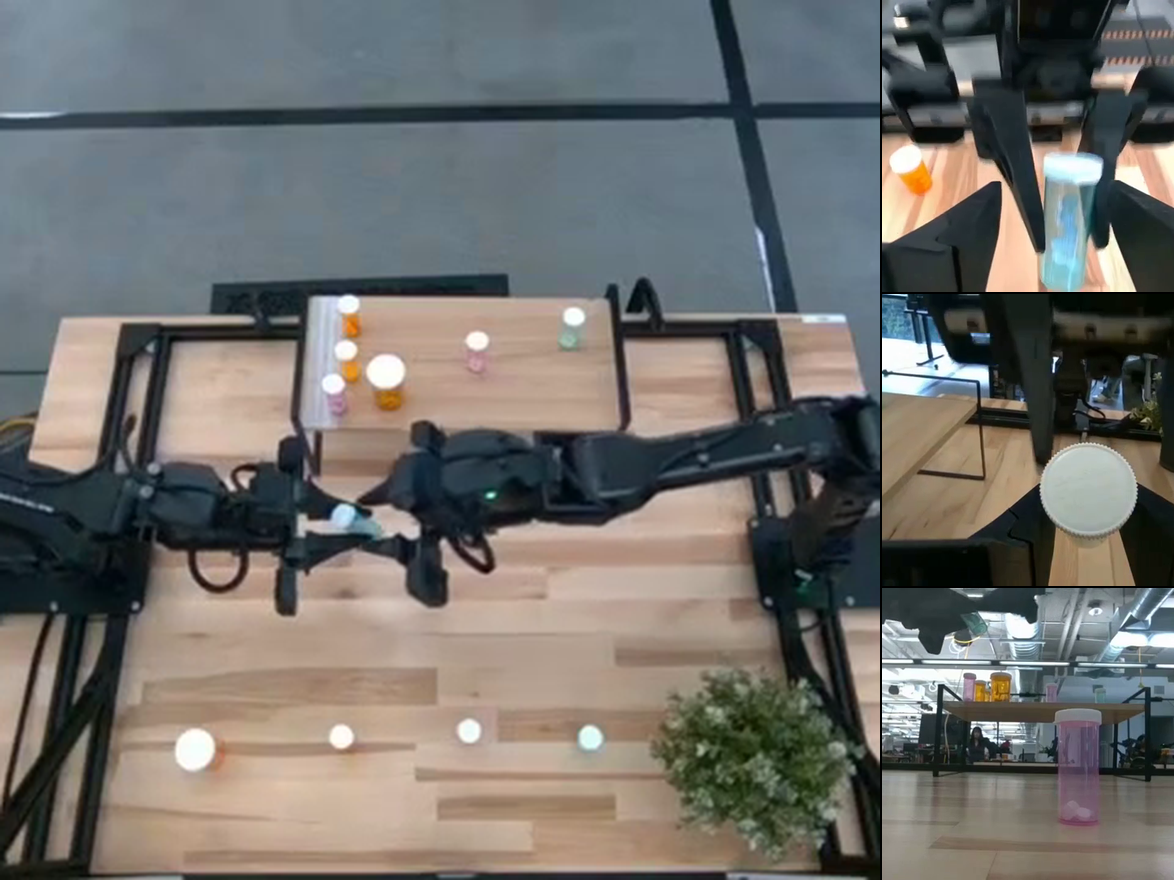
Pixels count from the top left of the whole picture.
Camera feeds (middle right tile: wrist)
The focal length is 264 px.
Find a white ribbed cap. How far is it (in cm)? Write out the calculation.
Position in the image: (1088, 490)
Edge pixels: (1039, 490), (1138, 490)
Apparent span = 1138 − 1039 = 99 px
True span ≈ 2.7 cm
Distance = focal length × true span / apparent span = 264 × 2.7 / 99 = 7.2 cm
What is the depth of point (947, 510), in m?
0.405
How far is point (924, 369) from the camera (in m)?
3.513
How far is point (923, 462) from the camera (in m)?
0.273
